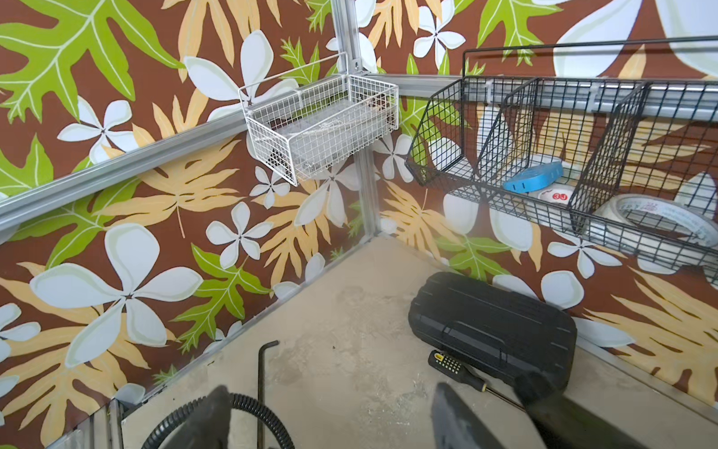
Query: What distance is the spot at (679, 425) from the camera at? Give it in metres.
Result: It's about 0.459 metres away.
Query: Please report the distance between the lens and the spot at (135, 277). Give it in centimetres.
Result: 53.0 centimetres from the camera.
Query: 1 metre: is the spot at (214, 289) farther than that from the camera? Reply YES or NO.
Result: NO
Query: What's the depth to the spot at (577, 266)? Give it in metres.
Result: 0.547 metres or so.
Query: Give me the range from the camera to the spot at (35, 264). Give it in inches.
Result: It's roughly 16.6 inches from the lens.
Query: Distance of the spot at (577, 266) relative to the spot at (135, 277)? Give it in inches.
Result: Estimated: 30.9 inches.
